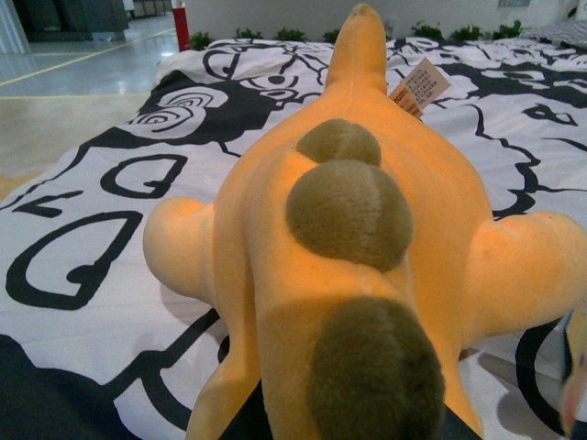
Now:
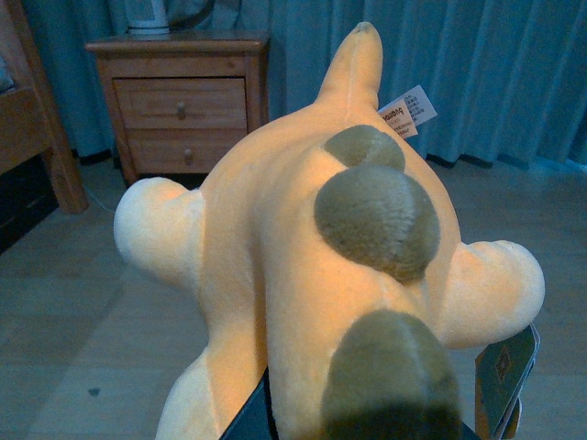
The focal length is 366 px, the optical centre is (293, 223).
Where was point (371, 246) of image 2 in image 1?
moved
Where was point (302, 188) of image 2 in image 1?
moved
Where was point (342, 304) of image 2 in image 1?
moved
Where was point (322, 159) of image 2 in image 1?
moved
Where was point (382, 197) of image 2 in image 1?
moved
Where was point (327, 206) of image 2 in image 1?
moved
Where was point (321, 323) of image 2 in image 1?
moved
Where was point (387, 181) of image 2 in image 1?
moved
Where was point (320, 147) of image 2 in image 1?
moved
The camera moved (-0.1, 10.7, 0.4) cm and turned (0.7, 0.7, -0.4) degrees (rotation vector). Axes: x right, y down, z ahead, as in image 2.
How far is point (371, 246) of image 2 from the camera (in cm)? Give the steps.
In image 1: it moved, so can't triangulate
Depth ≈ 6.4 cm
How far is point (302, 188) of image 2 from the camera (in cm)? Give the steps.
In image 1: it moved, so can't triangulate
Depth ≈ 7.8 cm
